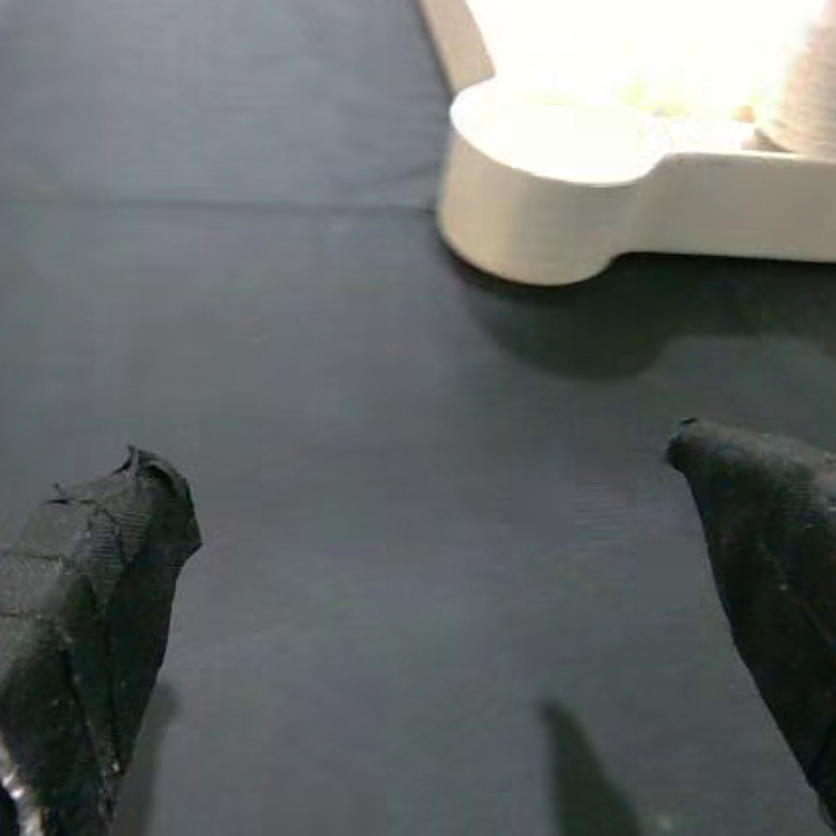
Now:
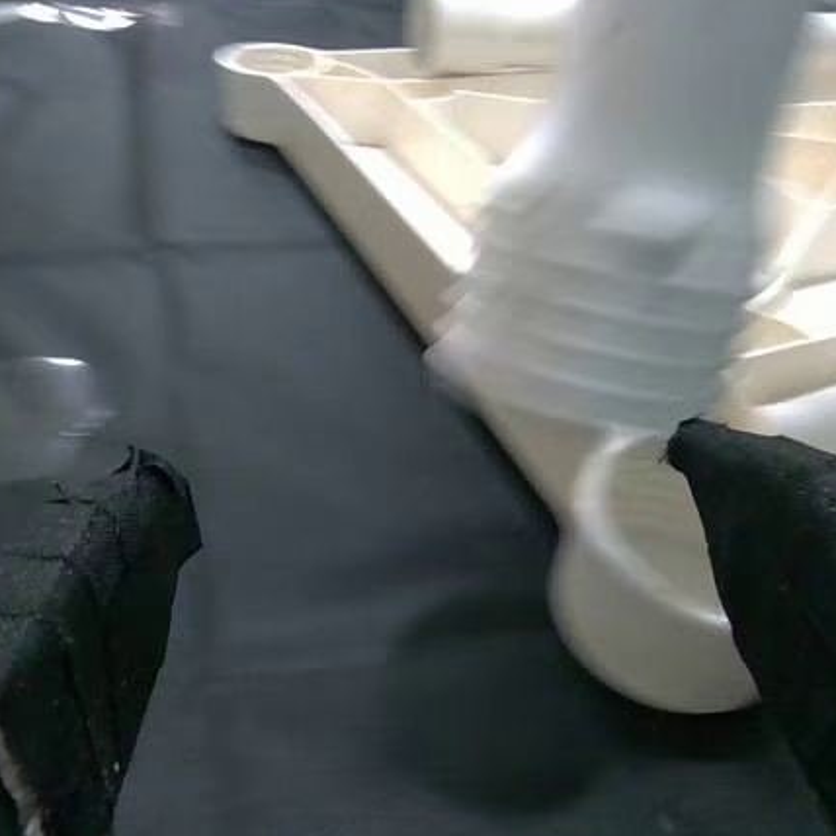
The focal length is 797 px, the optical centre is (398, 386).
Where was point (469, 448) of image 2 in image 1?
hidden
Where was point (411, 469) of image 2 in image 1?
hidden
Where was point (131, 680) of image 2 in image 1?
on the gripper
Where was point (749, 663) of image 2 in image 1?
on the gripper
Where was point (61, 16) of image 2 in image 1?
out of view
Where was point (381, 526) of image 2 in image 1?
out of view
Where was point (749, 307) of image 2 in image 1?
moved
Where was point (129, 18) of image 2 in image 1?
out of view
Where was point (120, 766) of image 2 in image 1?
on the gripper
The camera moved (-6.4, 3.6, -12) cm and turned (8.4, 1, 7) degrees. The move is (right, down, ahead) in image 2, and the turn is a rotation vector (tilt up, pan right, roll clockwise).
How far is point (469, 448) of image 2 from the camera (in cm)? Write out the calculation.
Match in image 1: hidden, so can't triangulate
Estimated depth ≈ 25.3 cm
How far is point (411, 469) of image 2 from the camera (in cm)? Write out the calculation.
Match in image 1: hidden, so can't triangulate
Estimated depth ≈ 24.3 cm
